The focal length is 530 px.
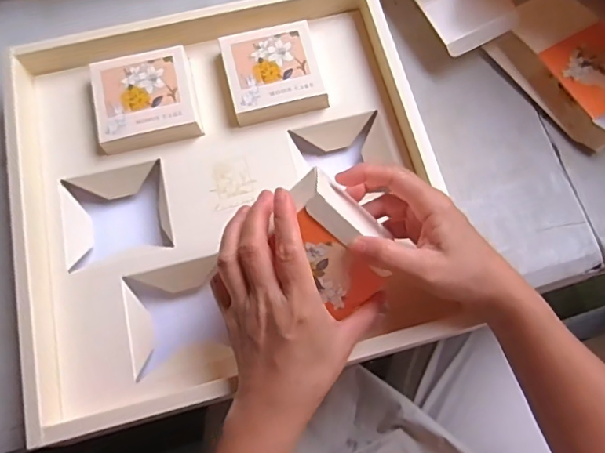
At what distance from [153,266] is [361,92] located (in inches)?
9.64

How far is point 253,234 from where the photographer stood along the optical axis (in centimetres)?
35.2

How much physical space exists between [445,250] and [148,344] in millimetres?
254

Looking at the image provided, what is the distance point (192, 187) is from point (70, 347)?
0.160 meters

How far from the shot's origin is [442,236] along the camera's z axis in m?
0.350

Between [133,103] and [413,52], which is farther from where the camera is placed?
[413,52]

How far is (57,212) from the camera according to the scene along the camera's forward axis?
474 mm

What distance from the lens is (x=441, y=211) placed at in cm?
35.3

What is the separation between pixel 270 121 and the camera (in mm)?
496

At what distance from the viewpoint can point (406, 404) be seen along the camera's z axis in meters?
0.562

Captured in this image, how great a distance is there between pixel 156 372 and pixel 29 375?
0.286 ft

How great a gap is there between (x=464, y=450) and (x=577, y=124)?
34.7 cm

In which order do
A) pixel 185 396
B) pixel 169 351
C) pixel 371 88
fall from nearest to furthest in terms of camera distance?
pixel 185 396 < pixel 169 351 < pixel 371 88

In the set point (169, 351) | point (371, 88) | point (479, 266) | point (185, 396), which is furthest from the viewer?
point (371, 88)

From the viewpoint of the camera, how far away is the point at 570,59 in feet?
1.612

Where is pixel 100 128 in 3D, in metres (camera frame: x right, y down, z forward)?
(-0.174, -0.085, 0.476)

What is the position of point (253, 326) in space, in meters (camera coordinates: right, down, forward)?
(-0.032, 0.066, 0.351)

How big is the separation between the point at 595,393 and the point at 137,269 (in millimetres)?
366

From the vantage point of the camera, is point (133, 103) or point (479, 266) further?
point (133, 103)

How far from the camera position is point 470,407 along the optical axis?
55.9 centimetres

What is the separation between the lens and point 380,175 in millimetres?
358

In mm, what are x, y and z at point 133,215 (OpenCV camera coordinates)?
(-157, -11, 509)
